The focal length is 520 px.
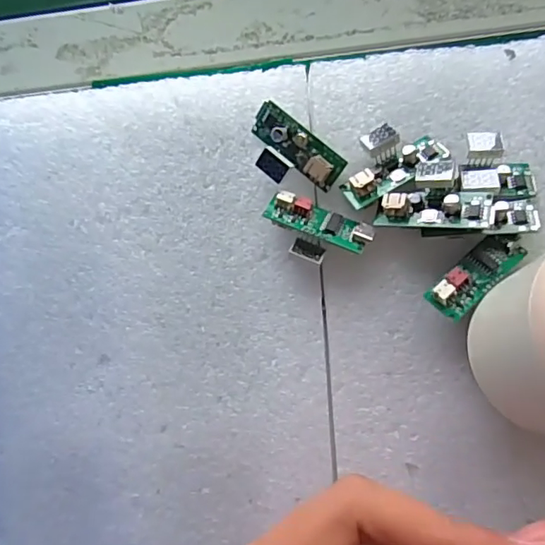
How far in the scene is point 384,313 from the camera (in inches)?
7.43

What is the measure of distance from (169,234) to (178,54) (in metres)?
0.098

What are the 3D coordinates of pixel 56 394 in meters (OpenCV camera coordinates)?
(-0.084, 0.047, 0.203)

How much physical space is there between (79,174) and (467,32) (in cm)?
17.8

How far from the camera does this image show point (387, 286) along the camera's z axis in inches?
7.44

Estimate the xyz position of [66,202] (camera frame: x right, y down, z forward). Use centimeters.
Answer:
(-8.4, -2.8, 21.0)

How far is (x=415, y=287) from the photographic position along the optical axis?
0.188m

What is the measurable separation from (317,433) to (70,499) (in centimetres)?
9.8

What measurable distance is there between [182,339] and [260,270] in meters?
0.039

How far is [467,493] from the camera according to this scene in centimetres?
18.0

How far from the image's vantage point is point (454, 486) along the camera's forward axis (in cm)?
18.0

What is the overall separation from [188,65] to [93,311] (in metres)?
0.124

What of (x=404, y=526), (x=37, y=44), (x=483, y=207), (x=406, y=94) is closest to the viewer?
(x=404, y=526)

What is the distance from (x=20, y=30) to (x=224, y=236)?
158 millimetres

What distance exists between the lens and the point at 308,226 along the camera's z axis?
18.7 centimetres

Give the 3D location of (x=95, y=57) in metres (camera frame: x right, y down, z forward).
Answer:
(-0.085, -0.104, 0.251)

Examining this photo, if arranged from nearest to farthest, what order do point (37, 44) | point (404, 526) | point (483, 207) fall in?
point (404, 526)
point (483, 207)
point (37, 44)

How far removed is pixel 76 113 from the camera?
0.699 feet

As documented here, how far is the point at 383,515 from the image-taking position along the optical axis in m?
0.145

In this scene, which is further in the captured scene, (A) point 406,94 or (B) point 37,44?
(B) point 37,44

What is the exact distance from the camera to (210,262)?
0.200 m

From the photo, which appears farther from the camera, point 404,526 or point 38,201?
point 38,201
